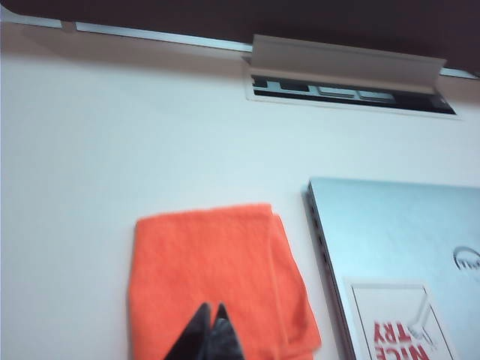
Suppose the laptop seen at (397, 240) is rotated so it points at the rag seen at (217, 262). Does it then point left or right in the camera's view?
Left
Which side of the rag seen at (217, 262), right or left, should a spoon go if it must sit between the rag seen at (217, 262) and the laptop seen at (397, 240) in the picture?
Right
